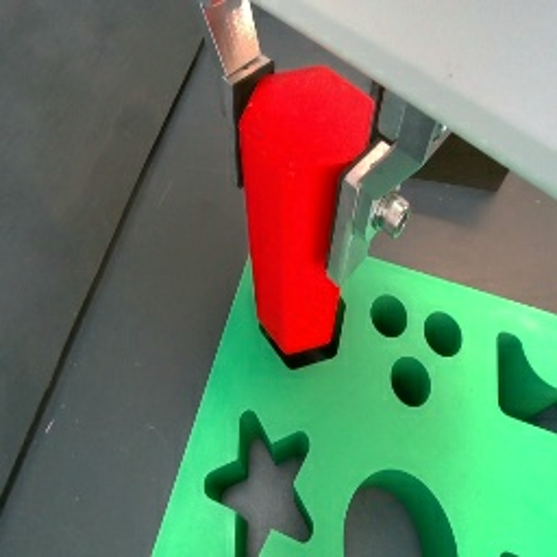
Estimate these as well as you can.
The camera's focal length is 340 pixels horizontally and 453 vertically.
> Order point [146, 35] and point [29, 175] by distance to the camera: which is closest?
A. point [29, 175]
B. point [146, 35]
A
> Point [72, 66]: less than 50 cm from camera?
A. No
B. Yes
B
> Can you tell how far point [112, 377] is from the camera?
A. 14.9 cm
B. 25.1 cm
B
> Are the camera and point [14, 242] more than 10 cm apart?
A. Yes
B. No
A
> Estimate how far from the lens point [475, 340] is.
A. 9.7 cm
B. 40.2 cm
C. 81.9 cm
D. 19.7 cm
D
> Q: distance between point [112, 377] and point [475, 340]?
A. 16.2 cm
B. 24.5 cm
B
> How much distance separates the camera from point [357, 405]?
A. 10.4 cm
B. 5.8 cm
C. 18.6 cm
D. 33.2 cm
C
